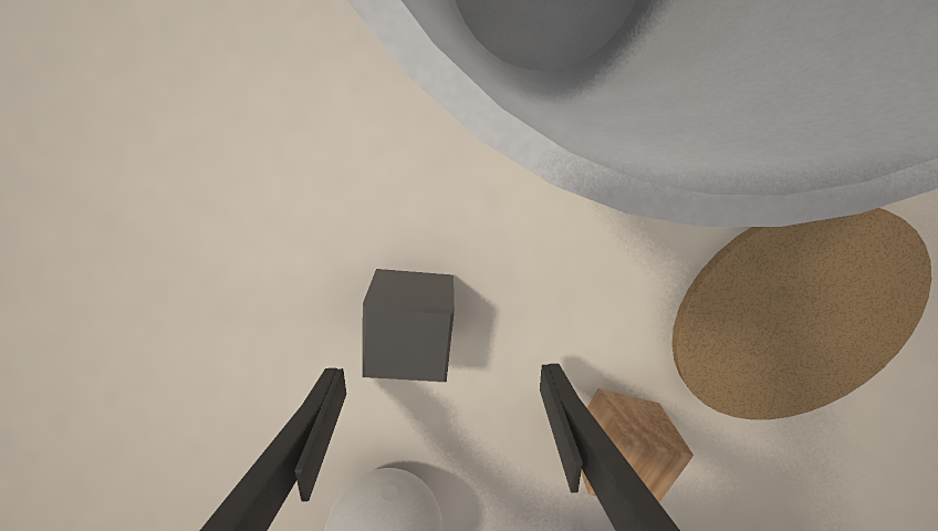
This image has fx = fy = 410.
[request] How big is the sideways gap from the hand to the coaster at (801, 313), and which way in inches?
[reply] right: 5
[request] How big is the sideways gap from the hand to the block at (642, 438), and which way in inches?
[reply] right: 3
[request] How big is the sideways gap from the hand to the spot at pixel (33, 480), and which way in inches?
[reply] left: 7
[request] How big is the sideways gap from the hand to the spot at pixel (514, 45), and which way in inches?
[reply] right: 1
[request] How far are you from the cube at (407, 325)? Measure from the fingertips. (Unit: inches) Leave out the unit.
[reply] 1
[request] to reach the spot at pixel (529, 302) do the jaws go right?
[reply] Yes.
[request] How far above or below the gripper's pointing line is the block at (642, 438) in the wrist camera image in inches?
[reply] down: 1
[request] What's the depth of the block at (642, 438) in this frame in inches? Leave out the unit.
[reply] 6
